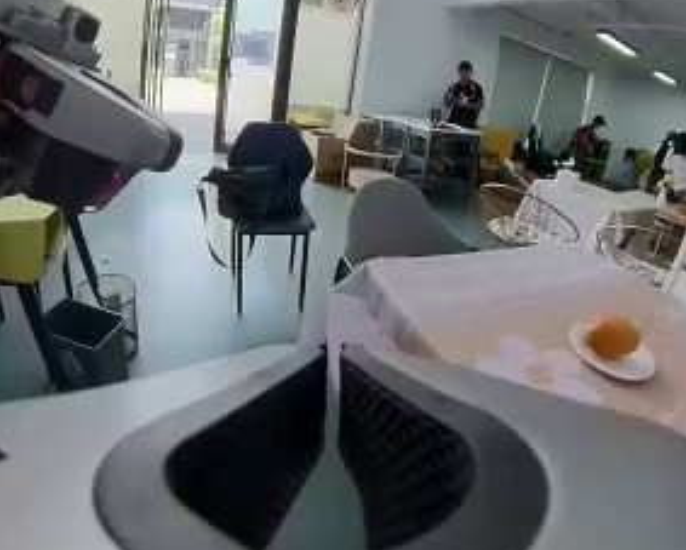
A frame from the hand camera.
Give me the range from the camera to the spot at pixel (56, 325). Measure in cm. 104.9 cm
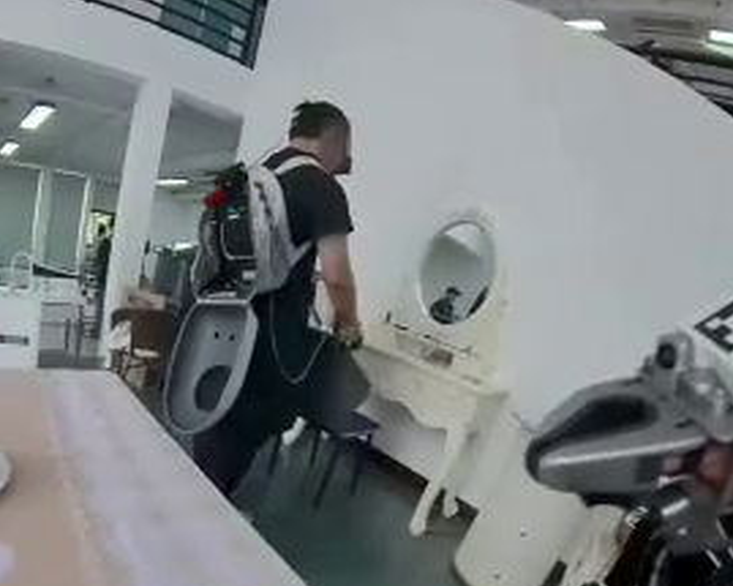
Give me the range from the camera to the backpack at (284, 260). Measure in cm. 120.5 cm
